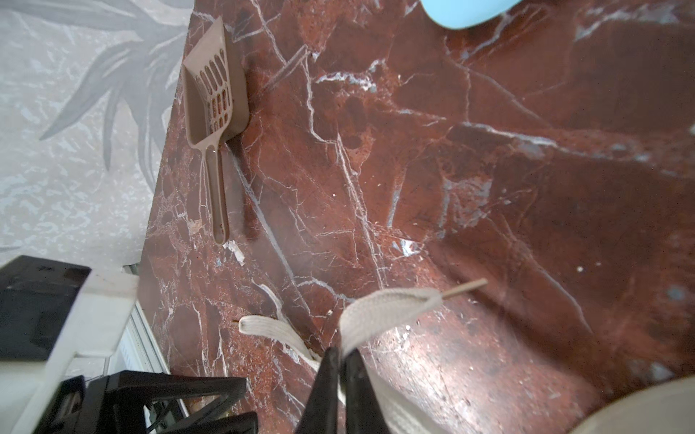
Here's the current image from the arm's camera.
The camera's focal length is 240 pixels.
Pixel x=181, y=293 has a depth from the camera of 0.331 m.
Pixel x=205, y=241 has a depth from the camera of 0.294 m.
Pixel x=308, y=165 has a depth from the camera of 0.200 m.
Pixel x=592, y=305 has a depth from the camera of 0.107 m.
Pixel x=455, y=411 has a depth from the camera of 0.139 m.
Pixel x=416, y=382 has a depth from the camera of 0.151 m.
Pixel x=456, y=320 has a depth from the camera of 0.138 m.
